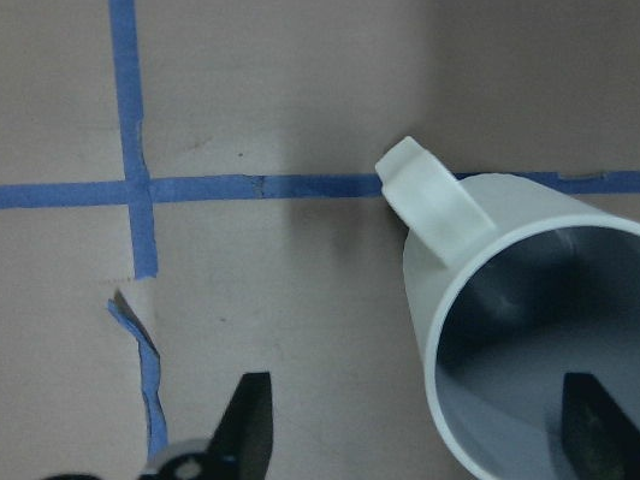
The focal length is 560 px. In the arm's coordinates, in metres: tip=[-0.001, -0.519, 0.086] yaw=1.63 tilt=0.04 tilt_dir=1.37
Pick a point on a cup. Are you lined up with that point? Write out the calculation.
Cup: pixel (534, 286)
Where the gripper would land: (393, 301)
Gap right in the picture ≈ 0.062 m
Gap up in the picture ≈ 0.005 m
Picture right, in the arm's axes = (cos(yaw), sin(yaw)) = (cos(1.63), sin(1.63)) = (-0.059, 0.998)
Picture up, in the arm's axes = (-sin(yaw), cos(yaw)) = (-0.998, -0.059)
Move = gap right × picture right + gap up × picture up = 0.062 × (-0.059, 0.998) + 0.005 × (-0.998, -0.059) = (-0.009, 0.062) m
New position = tip + move = (-0.001, -0.519) + (-0.009, 0.062) = (-0.010, -0.457) m
Length of the move = √((-0.009)² + 0.062²) = 0.063 m
Lined up (within 0.02 m)? 0.063 ≥ 0.02, so no
